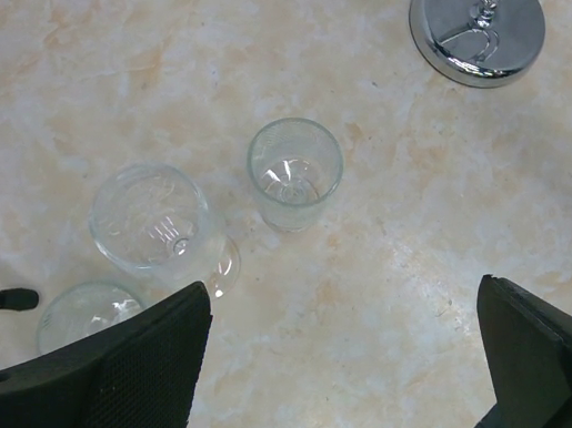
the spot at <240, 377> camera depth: 411 millimetres
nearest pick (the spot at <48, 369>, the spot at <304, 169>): the spot at <48, 369>
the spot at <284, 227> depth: 436 millimetres
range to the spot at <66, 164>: 457 millimetres
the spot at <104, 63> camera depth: 483 millimetres
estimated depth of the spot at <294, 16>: 501 millimetres
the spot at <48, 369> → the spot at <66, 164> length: 409 millimetres
